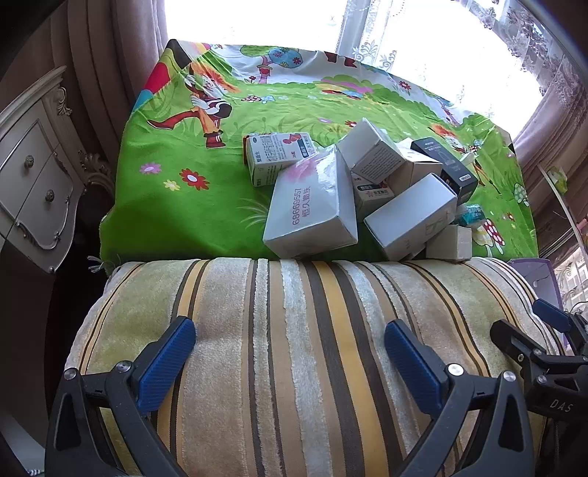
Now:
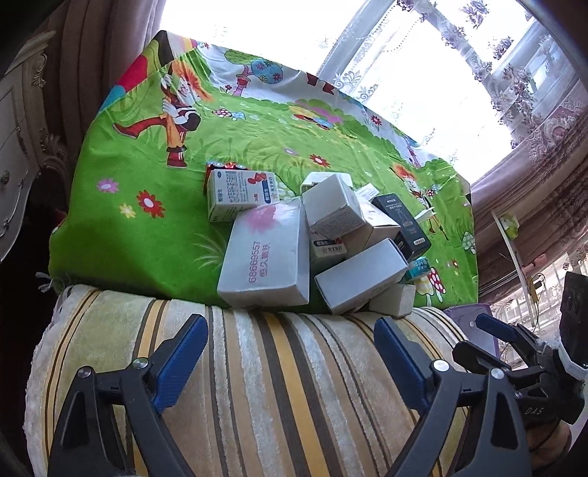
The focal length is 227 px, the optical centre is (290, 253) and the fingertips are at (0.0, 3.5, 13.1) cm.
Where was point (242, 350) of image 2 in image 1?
[285, 290]
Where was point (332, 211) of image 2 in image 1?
[368, 149]
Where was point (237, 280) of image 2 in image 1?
[281, 226]
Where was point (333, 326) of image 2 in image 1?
[387, 268]
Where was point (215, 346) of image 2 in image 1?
[257, 288]
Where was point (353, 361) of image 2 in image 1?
[410, 301]
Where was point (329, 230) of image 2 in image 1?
[370, 171]
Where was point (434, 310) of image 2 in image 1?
[496, 260]
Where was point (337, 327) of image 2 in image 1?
[391, 269]
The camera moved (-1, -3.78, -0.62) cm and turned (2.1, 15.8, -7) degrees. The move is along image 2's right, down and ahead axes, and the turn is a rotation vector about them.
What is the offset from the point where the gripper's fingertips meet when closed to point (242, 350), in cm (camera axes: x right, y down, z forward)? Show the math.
Same point in image 1: (285, 290)
Lens distortion: too large to triangulate
Estimated depth ≈ 12.7 cm
Right of the camera ≈ -2.9 cm
Down from the camera ≈ 5.9 cm
From the fingertips = (right, down, depth) - fingertips = (-2.9, 5.9, 12.7) - (0.0, 3.5, 13.1) = (-2.9, 2.4, -0.4) cm
Between the fingers? no
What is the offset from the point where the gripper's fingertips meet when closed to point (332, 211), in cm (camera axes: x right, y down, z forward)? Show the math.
Same point in image 1: (368, 149)
Lens distortion: too large to triangulate
Estimated depth ≈ 18.6 cm
Right of the camera ≈ 3.6 cm
Down from the camera ≈ -3.6 cm
From the fingertips = (right, down, depth) - fingertips = (3.6, -3.6, 18.6) - (0.0, 3.5, 13.1) = (3.6, -7.1, 5.5) cm
Between the fingers? no
